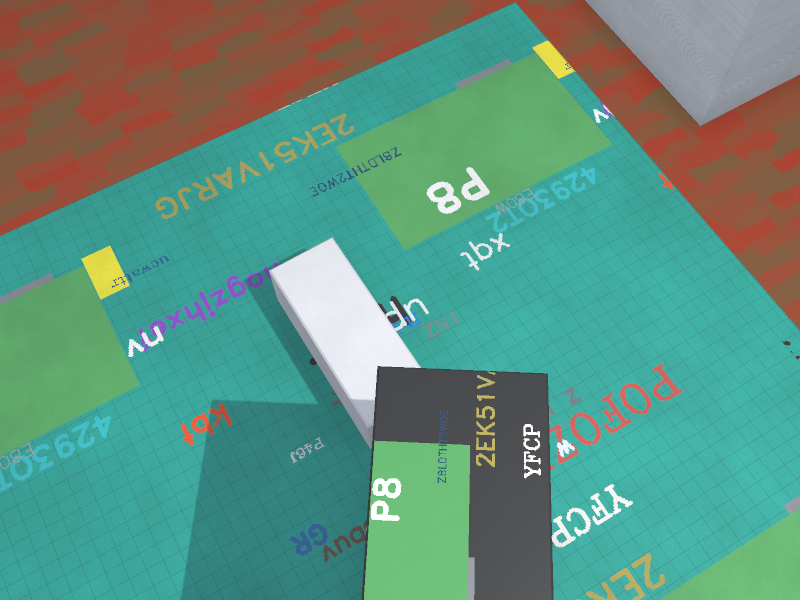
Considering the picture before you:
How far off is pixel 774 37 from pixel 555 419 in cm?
104.7

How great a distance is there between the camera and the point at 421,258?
0.522 meters

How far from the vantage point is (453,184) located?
0.545 meters

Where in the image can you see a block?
(340, 327)

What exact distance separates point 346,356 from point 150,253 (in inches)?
6.06

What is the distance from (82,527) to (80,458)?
0.037m

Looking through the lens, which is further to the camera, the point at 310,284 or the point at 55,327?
the point at 55,327

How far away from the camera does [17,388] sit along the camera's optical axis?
19.22 inches

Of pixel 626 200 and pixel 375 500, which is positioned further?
pixel 626 200

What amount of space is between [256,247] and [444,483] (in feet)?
0.892

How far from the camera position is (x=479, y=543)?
284 millimetres

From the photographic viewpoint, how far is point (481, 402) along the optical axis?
305 millimetres

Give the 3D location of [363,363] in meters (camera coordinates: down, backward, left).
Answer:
(0.033, -0.451, 0.019)

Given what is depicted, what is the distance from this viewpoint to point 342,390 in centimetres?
45.1

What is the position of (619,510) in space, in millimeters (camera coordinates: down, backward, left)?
(109, -453, -114)

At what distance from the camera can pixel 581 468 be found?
1.521 ft

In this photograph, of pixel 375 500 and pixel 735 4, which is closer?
pixel 375 500

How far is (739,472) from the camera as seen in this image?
461 mm
